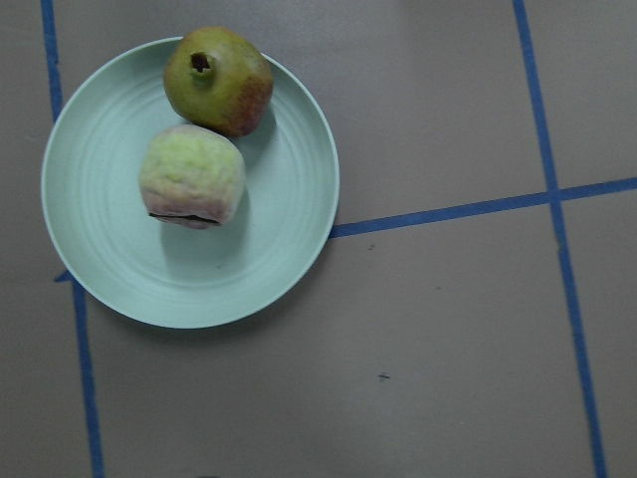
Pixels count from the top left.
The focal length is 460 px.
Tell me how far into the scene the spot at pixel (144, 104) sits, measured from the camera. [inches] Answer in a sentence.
Seen from the camera, the spot at pixel (144, 104) lies at a depth of 14.7 inches.
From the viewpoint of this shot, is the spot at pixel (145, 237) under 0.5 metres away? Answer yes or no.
Yes.
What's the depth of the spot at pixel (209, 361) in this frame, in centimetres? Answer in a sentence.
The spot at pixel (209, 361) sits 37.5 centimetres from the camera.
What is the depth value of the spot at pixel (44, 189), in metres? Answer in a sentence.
The distance between the lens and the spot at pixel (44, 189) is 0.349 metres.
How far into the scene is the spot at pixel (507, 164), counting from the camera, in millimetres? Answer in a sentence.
The z-distance from the camera to the spot at pixel (507, 164) is 391 millimetres.
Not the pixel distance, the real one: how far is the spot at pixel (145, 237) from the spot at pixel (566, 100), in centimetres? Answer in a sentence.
A straight line from the spot at pixel (145, 237) to the spot at pixel (566, 100) would be 37.4 centimetres long.
